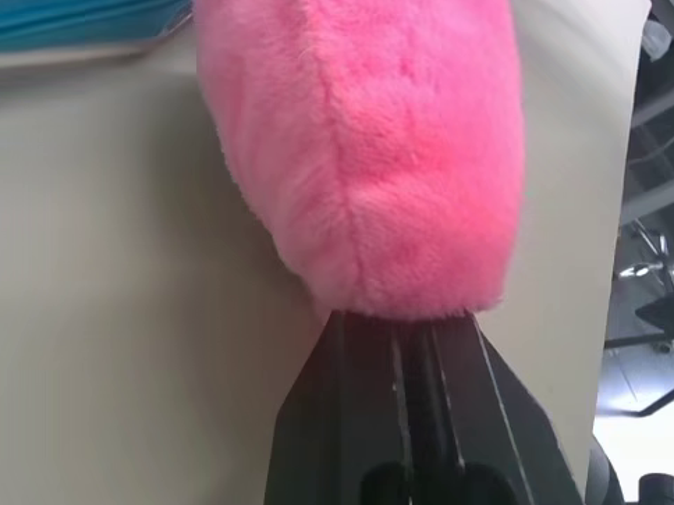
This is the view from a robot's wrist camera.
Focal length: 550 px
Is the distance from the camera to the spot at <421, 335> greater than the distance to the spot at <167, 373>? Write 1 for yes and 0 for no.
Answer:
0
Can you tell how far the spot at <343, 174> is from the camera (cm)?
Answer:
Approx. 6.8 cm.
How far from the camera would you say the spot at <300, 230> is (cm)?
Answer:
Approx. 7.2 cm.
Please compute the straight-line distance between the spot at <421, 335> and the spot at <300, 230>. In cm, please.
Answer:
Approx. 2.1 cm.
